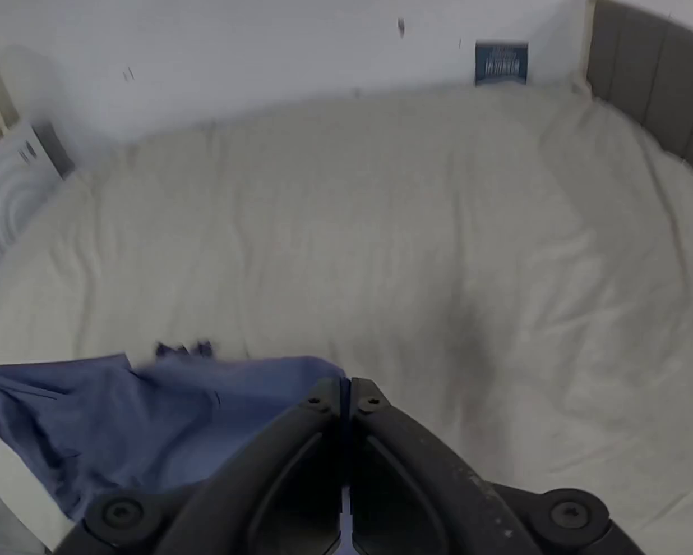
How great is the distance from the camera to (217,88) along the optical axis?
0.889 m

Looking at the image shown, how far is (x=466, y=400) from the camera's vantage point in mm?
286

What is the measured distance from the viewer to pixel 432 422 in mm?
282

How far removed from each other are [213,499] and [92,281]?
25.07 inches

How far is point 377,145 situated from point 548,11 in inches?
29.26

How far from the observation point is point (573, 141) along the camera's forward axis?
0.491 metres

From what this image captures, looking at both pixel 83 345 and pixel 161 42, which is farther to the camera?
pixel 161 42

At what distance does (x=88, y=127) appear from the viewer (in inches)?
38.91

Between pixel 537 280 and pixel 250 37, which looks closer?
pixel 537 280

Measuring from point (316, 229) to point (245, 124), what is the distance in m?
0.558

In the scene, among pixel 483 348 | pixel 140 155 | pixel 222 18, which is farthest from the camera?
pixel 140 155

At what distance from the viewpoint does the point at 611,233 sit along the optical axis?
34.9 cm

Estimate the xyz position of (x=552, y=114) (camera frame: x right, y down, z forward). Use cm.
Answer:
(48.1, -36.5, 56.9)

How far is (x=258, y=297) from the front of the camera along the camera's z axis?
1.339ft

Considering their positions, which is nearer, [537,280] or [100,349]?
[537,280]

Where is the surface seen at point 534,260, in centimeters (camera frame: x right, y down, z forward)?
(23.9, -1.7, 35.9)

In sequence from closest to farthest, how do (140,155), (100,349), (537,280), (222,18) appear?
(537,280) → (100,349) → (222,18) → (140,155)

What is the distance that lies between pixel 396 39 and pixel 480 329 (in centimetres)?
85.4

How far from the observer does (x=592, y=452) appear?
0.719 ft

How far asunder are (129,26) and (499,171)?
1.224 m

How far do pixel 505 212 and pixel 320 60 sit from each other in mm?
757

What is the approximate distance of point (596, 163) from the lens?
43.8cm

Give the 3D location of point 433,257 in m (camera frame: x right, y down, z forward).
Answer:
(0.110, -0.024, 0.396)
